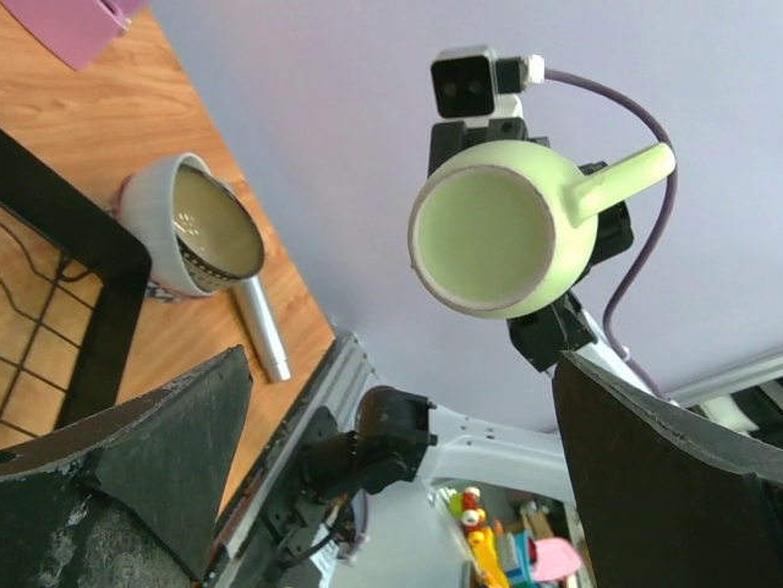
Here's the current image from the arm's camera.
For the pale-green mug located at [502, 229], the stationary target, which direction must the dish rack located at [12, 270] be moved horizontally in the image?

right

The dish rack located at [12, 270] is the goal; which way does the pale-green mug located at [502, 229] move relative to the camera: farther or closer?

farther

